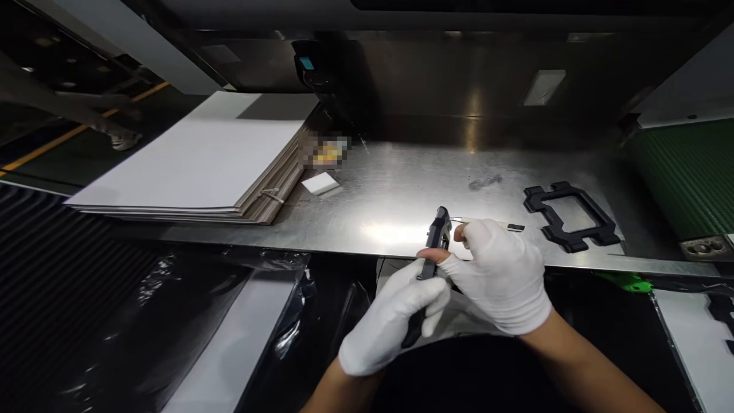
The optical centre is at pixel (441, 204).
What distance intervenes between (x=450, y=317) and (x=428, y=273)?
28.6 centimetres

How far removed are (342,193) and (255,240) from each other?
0.203m

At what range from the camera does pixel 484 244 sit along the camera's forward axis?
0.546 ft

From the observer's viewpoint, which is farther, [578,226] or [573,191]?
[573,191]

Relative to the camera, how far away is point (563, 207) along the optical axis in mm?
400

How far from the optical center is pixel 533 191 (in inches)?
16.17

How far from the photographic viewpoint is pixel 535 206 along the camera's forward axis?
0.386 m

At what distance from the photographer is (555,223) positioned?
36.7 cm

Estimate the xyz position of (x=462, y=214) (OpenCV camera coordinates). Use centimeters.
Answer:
(4.3, 2.6, 38.5)

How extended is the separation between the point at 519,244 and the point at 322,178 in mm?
453

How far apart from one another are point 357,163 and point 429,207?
26.6 cm

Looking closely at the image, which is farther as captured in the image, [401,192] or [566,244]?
[401,192]

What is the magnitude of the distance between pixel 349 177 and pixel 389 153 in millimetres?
142

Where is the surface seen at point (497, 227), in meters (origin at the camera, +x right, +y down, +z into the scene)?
(0.057, 0.030, 0.190)

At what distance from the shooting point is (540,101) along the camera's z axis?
0.491 metres

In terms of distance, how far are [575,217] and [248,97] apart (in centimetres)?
92.8

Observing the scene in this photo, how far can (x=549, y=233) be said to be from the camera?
360mm

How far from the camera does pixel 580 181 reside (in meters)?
0.435

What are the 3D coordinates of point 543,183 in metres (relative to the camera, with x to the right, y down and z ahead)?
(0.241, -0.067, 0.441)

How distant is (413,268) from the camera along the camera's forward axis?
0.704 ft
